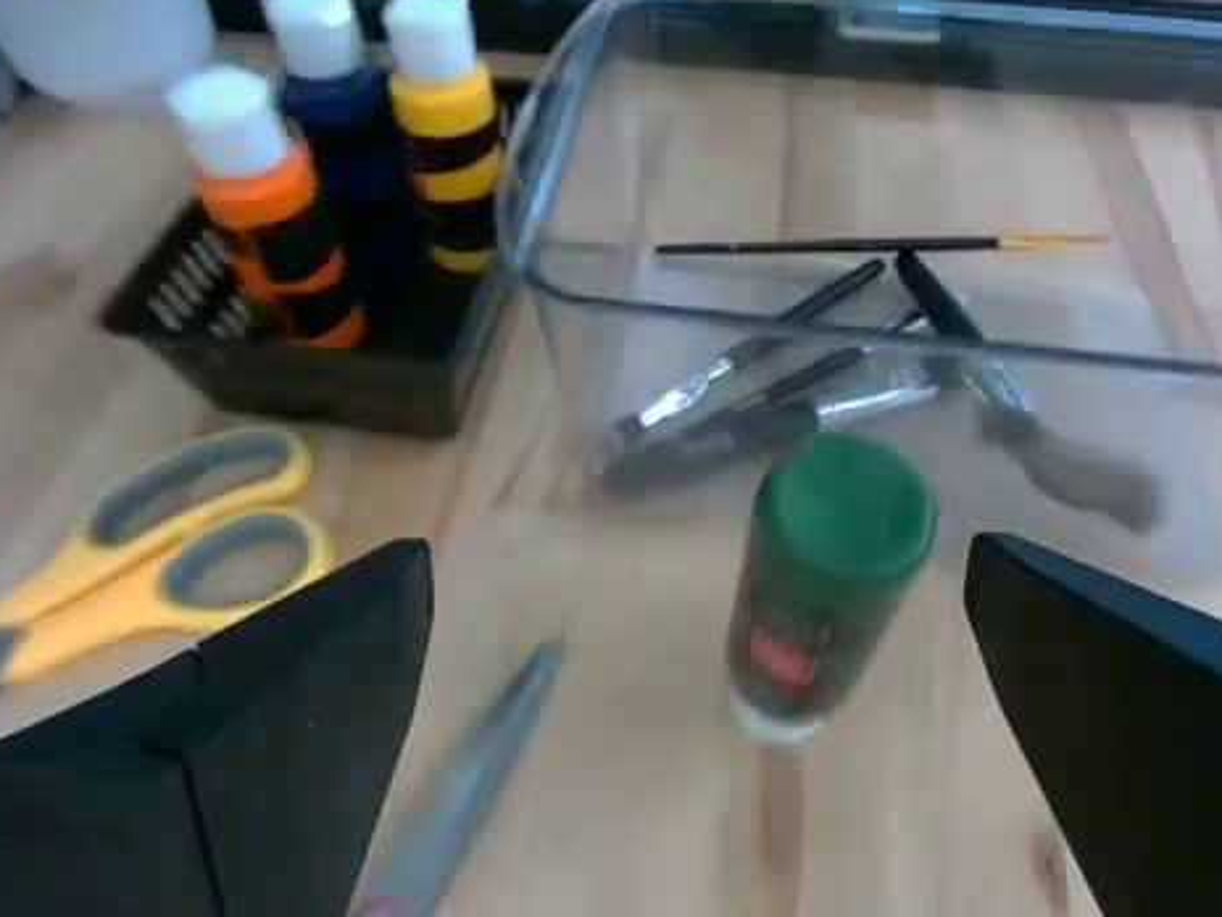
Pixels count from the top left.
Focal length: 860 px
[request] So how far away from us is the pot in this picture, in meters?
[reply] 0.150
[request] Does the pot fit in 0.042 meters of space side to side? Answer yes or no.
[reply] Yes.
